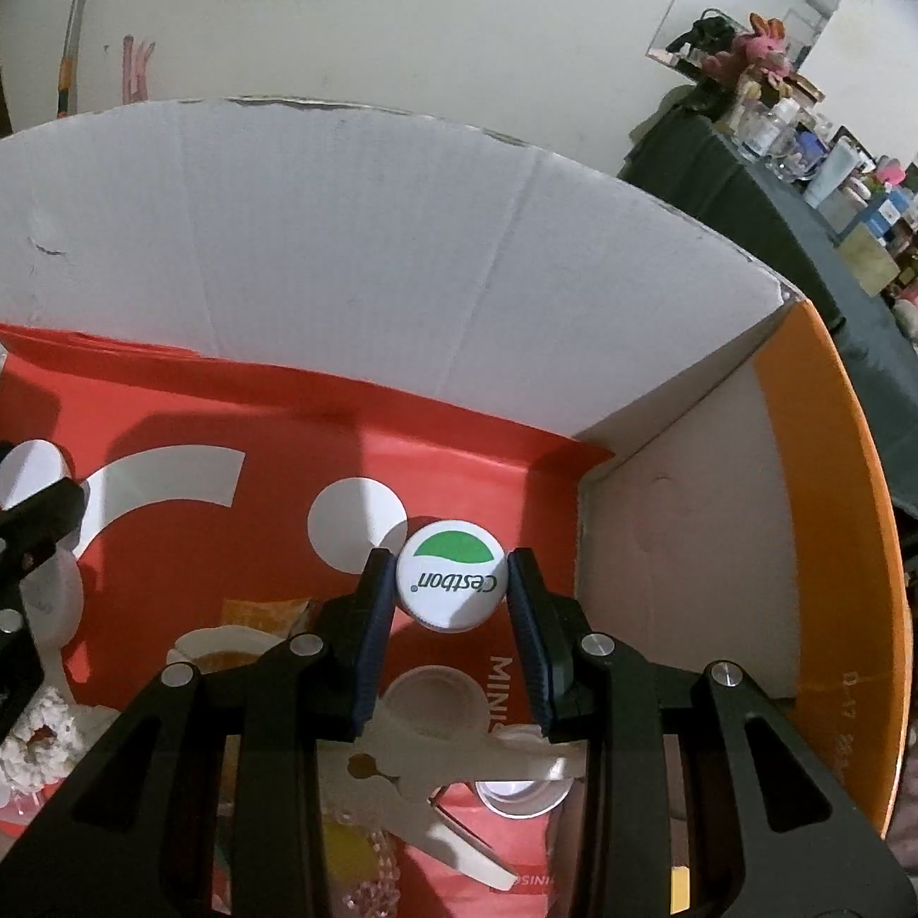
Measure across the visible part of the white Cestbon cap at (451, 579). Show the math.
True size ≈ 3.1 cm
Edges: (451, 520), (451, 633)
Size in the image = 633 − 520 = 113 px
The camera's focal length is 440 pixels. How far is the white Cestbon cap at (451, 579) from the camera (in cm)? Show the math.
Distance from the camera = focal length × true size / size in the image = 440 × 3.1 / 113 = 12.1 cm
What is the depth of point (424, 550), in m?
0.118
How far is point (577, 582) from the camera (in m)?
0.143
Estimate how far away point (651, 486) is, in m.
0.124
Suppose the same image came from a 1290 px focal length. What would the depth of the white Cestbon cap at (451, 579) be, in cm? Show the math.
Distance from the camera = focal length × true size / size in the image = 1290 × 3.1 / 113 = 35.4 cm
